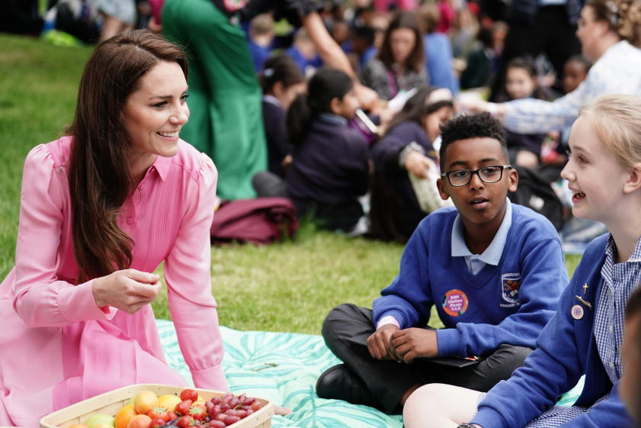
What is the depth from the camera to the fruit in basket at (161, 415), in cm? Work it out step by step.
Opposite edges: (149, 411), (173, 419)
Actual size parallel to the image plane ≈ 6.3 cm
Size in pixels = sqrt((173 - 149)^2 + (419 - 411)^2) = 25 px
Focal length ≈ 910 px
Depth = focal length * actual size / size in pixels = 910 * 6.3 / 25 = 229.3 cm
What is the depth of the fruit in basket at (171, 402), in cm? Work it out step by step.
Opposite edges: (158, 402), (181, 402)
Actual size parallel to the image plane ≈ 5.8 cm
Size in pixels = 181 - 158 = 23 px
Depth = focal length * actual size / size in pixels = 910 * 5.8 / 23 = 229.5 cm
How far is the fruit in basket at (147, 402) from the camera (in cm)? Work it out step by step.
Opposite edges: (133, 402), (158, 402)
Actual size parallel to the image plane ≈ 6.3 cm
Size in pixels = 158 - 133 = 25 px
Depth = focal length * actual size / size in pixels = 910 * 6.3 / 25 = 229.3 cm
